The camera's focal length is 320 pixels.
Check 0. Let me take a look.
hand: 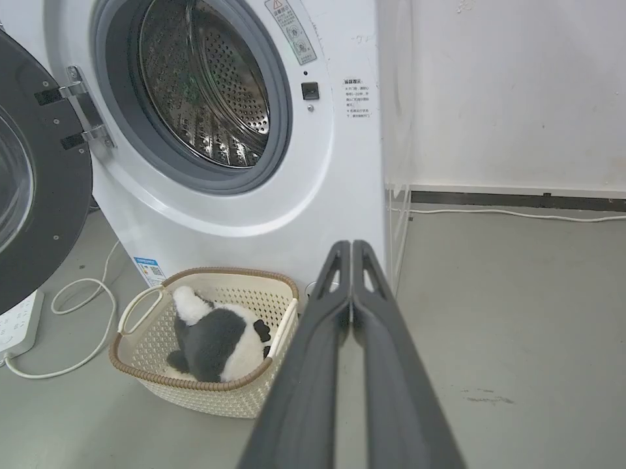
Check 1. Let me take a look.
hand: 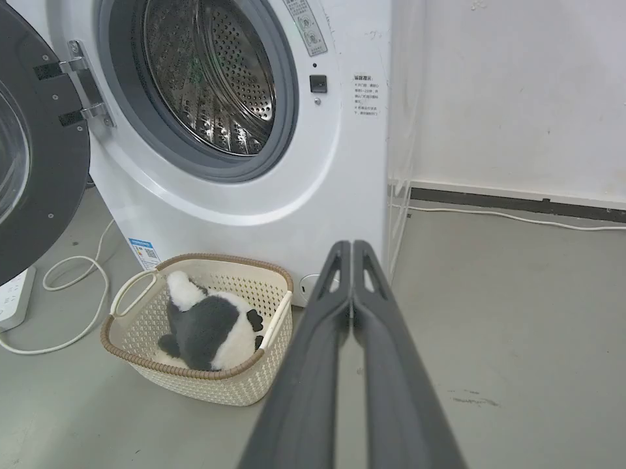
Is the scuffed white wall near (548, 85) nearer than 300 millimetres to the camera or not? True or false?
False.
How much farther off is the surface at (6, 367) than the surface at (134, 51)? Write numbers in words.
One hundred fifty-five millimetres.
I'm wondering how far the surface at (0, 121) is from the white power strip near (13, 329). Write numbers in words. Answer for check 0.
Six hundred seven millimetres.
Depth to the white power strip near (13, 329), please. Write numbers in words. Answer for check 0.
Eight hundred thirty-five millimetres.
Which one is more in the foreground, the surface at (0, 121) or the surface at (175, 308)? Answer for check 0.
The surface at (0, 121).
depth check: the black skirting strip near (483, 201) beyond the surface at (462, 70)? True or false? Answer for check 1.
True.
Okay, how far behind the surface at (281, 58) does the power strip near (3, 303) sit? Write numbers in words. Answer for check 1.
Four hundred nineteen millimetres.
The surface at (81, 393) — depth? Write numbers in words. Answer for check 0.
Six hundred eighty-one millimetres.
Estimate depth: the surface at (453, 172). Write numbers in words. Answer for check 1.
Nine hundred forty-six millimetres.
